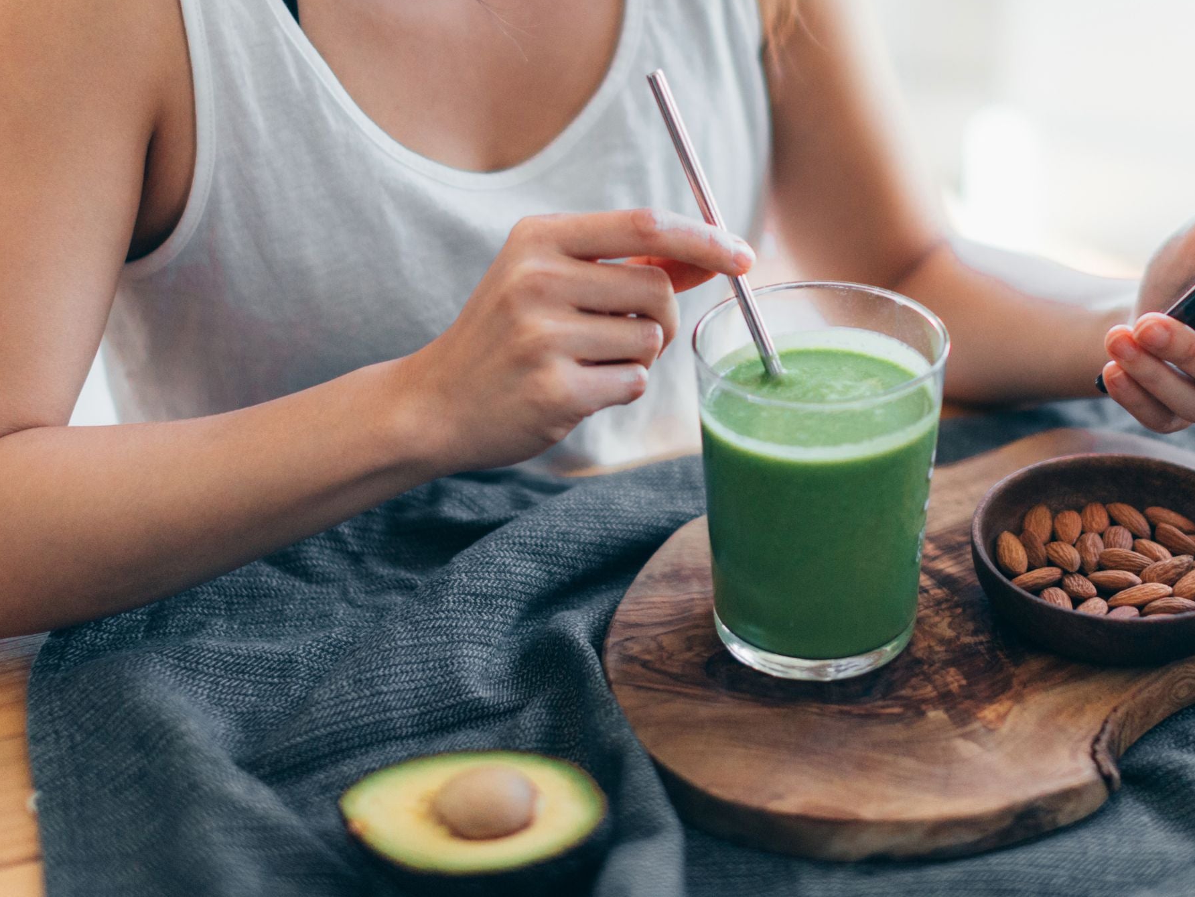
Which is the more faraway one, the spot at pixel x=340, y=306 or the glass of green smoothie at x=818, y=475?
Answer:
spot at pixel x=340, y=306
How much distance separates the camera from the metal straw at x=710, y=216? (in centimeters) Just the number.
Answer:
57.9
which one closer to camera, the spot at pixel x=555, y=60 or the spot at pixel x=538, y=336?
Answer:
spot at pixel x=538, y=336
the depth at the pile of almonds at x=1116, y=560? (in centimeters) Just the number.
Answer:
61.5
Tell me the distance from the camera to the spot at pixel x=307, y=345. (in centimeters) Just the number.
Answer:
75.2
